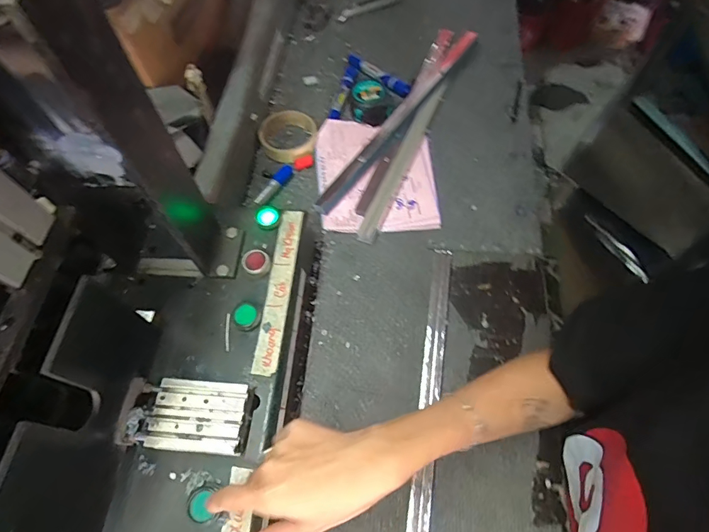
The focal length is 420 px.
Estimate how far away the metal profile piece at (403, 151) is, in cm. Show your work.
Edge pixels: (446, 79), (364, 241)
True size across the line of sight ≈ 26.7 cm
Size in the image = √((446 − 364)² + (241 − 79)²) = 182 px
Depth = focal length × true size ÷ size in the image = 420 × 26.7 ÷ 182 = 61.6 cm
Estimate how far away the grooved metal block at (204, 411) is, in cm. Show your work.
Edge pixels: (144, 416), (250, 425)
True size across the line of sight ≈ 9.7 cm
Size in the image = √((250 − 144)² + (425 − 416)²) = 106 px
Depth = focal length × true size ÷ size in the image = 420 × 9.7 ÷ 106 = 38.4 cm
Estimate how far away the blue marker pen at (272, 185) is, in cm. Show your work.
Edge pixels: (255, 204), (292, 166)
True size across the line of sight ≈ 7.6 cm
Size in the image = √((292 − 255)² + (204 − 166)²) = 53 px
Depth = focal length × true size ÷ size in the image = 420 × 7.6 ÷ 53 = 60.2 cm
